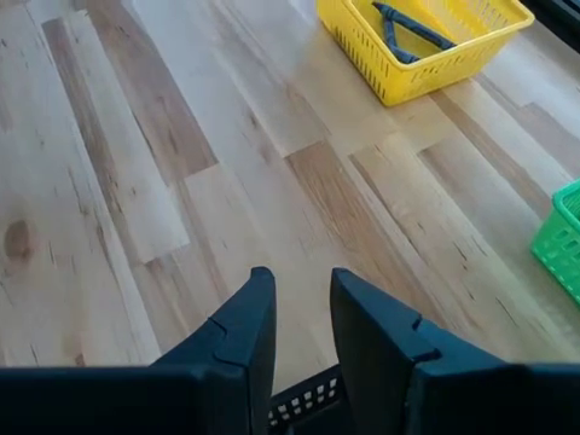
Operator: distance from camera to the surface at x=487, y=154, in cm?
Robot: 30.2 cm
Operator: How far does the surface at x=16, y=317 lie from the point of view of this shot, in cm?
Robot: 24.3 cm
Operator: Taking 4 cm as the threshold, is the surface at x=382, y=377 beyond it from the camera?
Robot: Yep
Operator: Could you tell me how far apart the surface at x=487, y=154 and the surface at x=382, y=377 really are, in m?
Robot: 0.278 m
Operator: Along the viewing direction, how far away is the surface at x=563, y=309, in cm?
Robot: 25.2 cm
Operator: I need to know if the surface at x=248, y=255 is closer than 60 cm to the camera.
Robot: Yep
